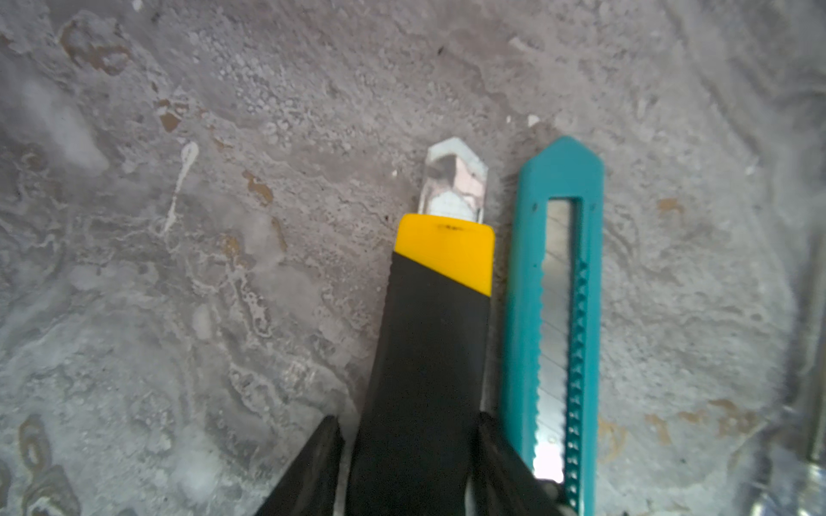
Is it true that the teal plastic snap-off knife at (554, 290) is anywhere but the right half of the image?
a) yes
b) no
b
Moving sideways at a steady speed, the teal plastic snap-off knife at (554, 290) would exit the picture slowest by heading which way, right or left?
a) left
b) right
a
